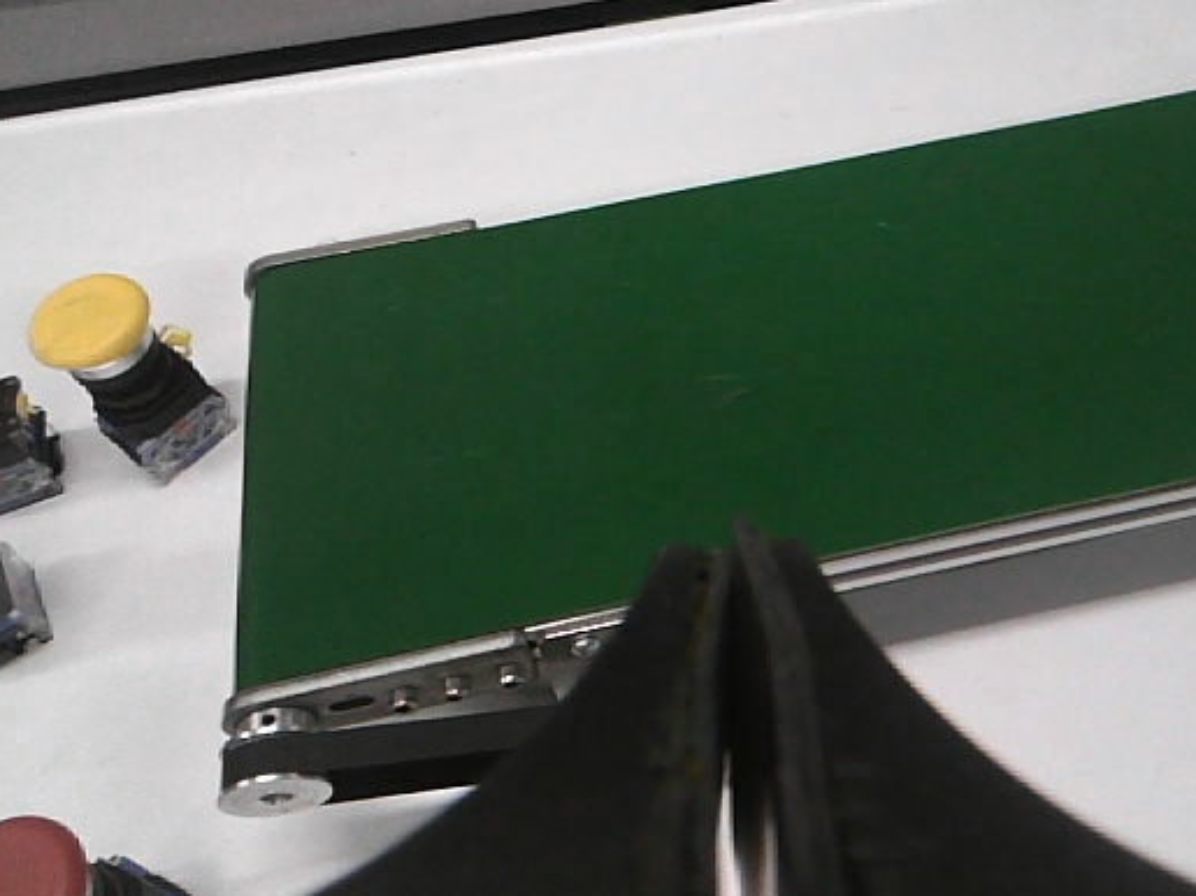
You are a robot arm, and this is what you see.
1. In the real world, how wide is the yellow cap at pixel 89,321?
36 millimetres wide.
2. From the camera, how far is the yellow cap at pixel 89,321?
Somewhere near 370 millimetres.
